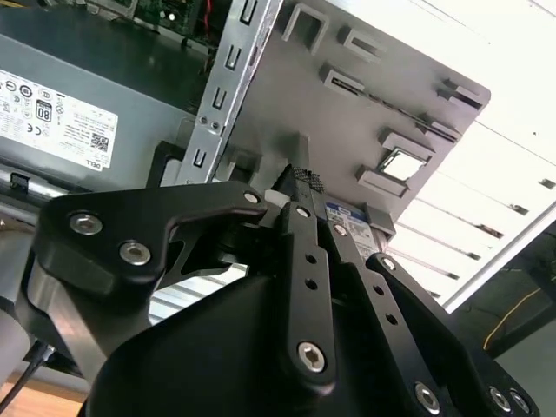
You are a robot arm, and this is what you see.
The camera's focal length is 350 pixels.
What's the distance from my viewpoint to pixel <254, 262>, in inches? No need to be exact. Around 4 in.
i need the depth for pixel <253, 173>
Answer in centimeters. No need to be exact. Estimated at 35 cm.
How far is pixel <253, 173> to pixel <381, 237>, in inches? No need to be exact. Roughly 6 in.
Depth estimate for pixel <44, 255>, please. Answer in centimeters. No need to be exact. 7 cm, roughly.
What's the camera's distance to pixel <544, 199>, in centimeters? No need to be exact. That's 40 cm.
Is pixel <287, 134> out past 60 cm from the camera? No.
